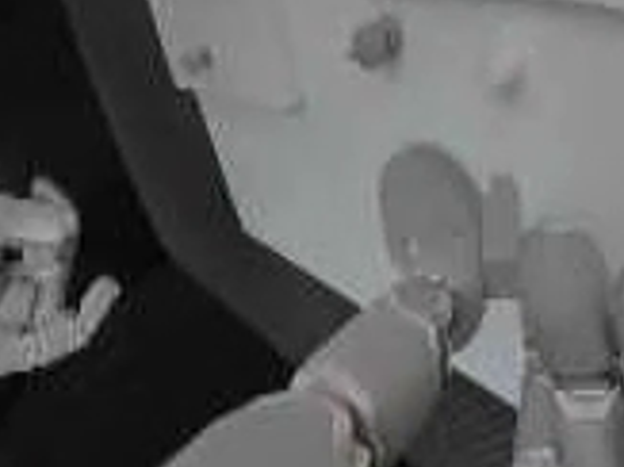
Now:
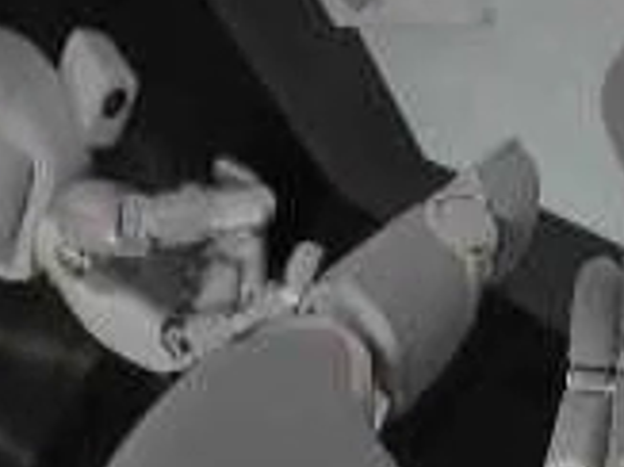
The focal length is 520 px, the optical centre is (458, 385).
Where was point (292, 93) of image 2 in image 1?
[130, 141]
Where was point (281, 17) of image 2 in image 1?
[130, 63]
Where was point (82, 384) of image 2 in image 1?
out of view
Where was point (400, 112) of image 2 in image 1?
[220, 180]
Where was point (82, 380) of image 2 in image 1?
out of view
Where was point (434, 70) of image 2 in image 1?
[251, 146]
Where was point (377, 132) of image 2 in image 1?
[199, 195]
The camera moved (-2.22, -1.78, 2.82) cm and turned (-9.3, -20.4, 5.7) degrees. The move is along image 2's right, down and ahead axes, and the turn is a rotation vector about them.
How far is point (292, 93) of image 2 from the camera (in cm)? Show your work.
In image 1: (130, 141)
Lens distortion: too large to triangulate
Estimated depth ≈ 57.1 cm
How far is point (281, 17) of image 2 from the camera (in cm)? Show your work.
In image 1: (130, 63)
Lens distortion: too large to triangulate
Estimated depth ≈ 41.7 cm
